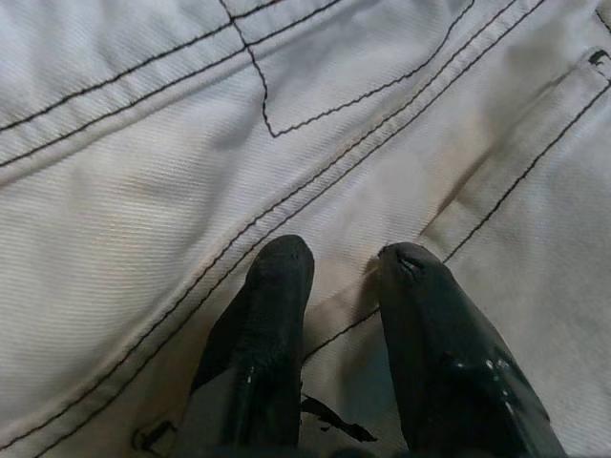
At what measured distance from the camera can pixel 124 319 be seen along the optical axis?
3.29 inches

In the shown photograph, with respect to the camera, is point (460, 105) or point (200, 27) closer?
point (200, 27)

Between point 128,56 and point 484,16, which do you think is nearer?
point 128,56

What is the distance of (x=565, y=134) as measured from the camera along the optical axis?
105mm

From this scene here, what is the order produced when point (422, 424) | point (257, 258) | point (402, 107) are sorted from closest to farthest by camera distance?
point (422, 424) → point (257, 258) → point (402, 107)

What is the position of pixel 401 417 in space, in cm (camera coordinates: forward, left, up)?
(7.4, -1.8, -3.4)

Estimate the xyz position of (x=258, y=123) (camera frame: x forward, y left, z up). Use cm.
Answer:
(9.9, 1.2, 2.9)

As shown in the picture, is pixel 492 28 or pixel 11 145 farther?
pixel 492 28

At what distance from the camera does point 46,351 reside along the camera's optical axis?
7.7 cm

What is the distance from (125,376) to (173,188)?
0.140ft

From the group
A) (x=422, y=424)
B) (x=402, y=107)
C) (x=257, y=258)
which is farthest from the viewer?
(x=402, y=107)

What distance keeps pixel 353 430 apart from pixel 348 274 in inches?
1.51

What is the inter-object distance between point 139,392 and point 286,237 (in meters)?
0.048

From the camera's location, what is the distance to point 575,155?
4.05 inches

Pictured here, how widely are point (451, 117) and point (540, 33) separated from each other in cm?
3.9

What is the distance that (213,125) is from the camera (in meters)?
0.090

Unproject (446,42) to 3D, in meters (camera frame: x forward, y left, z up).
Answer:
(0.116, -0.042, 0.059)

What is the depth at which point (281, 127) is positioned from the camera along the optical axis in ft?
0.337

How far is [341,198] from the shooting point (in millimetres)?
112

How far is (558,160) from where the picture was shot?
103 millimetres

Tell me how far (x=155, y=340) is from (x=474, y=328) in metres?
0.066

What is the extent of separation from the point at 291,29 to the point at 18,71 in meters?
0.059

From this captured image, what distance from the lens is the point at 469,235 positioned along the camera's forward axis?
10.6 cm
